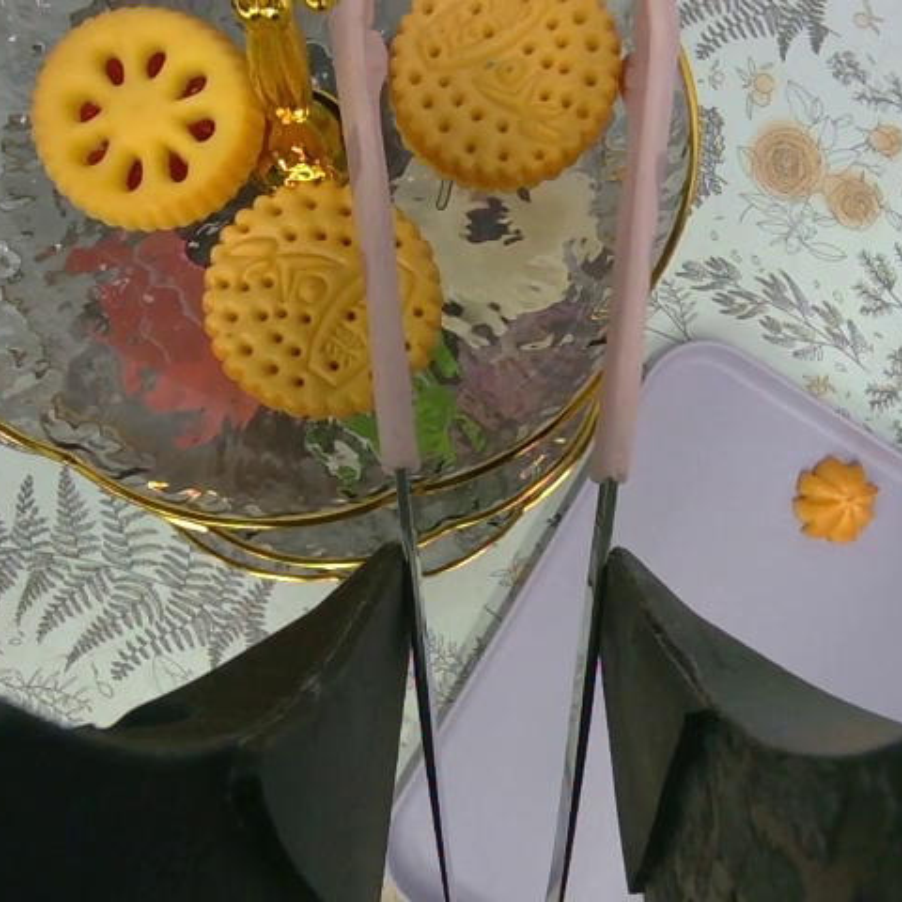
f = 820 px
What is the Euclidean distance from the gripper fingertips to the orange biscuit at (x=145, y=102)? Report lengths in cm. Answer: Roughly 11.3 cm.
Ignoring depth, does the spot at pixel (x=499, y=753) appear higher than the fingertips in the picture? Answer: No.
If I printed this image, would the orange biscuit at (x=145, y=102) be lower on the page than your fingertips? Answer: No.
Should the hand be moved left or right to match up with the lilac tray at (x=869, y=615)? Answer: right
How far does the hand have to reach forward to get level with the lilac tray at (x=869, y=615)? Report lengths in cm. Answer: About 12.3 cm, forward only.
